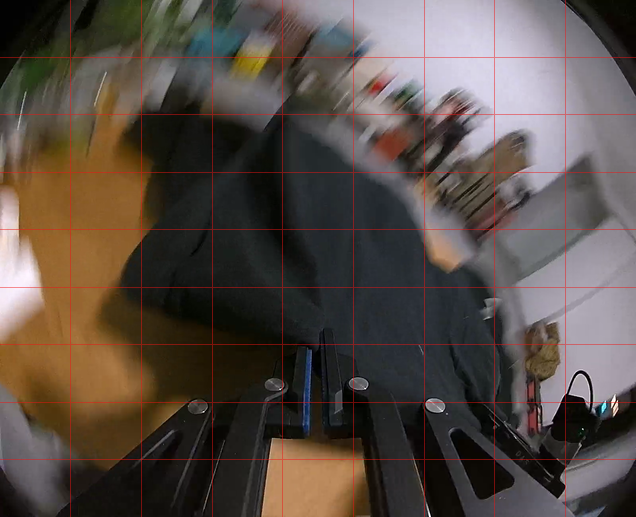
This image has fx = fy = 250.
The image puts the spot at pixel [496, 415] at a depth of 14 centimeters.
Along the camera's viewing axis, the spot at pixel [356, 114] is 199 centimeters out.
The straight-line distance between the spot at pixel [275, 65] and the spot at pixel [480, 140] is 240 centimeters.
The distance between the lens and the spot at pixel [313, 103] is 168 centimeters.
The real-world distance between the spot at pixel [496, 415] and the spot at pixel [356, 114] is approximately 249 centimeters.
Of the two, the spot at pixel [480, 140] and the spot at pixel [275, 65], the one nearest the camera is the spot at pixel [275, 65].
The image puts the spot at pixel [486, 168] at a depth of 212 centimeters.
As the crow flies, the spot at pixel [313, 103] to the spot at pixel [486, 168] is 206 centimeters.
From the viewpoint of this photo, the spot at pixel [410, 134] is 187 centimeters away.
